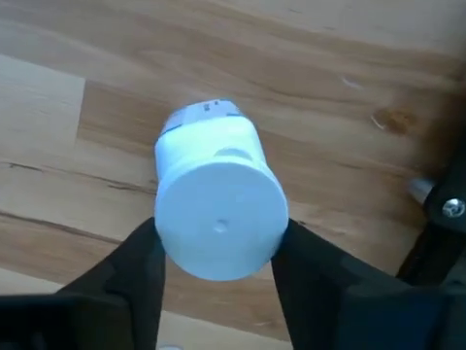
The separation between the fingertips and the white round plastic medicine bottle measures 0.8 inches.
